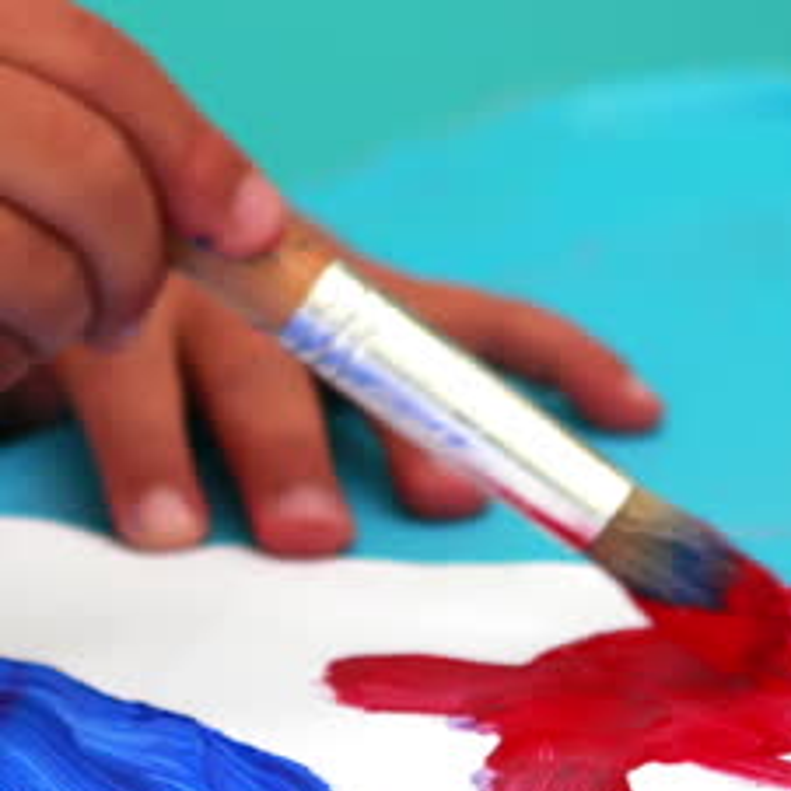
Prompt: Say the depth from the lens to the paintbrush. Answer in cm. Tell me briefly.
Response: The paintbrush appears at a camera distance of 45.9 centimetres.

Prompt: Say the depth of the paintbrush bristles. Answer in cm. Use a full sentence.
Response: The paintbrush bristles appear at a camera distance of 46.3 centimetres.

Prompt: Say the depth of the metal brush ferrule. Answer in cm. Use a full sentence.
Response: The metal brush ferrule appears at a camera distance of 45.8 centimetres.

